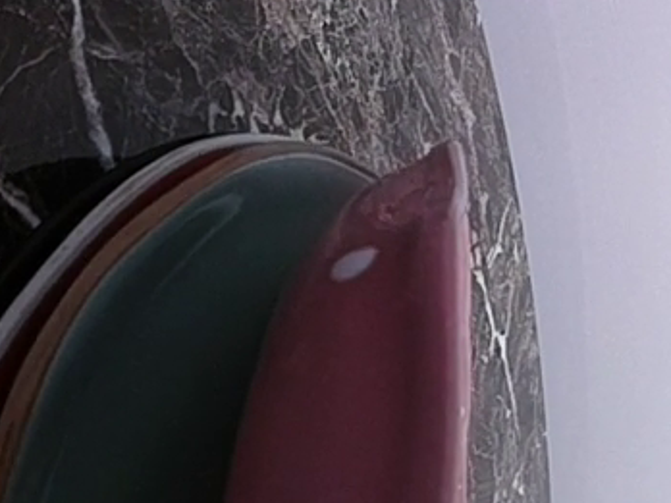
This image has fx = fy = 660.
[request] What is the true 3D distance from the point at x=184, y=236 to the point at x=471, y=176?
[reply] 29.4cm
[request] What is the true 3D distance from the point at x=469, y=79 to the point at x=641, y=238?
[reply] 20.2cm
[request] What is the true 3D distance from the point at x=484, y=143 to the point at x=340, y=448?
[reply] 35.1cm
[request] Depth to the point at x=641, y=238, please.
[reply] Roughly 47.1cm from the viewpoint.
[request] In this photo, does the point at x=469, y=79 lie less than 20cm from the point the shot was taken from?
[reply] No.
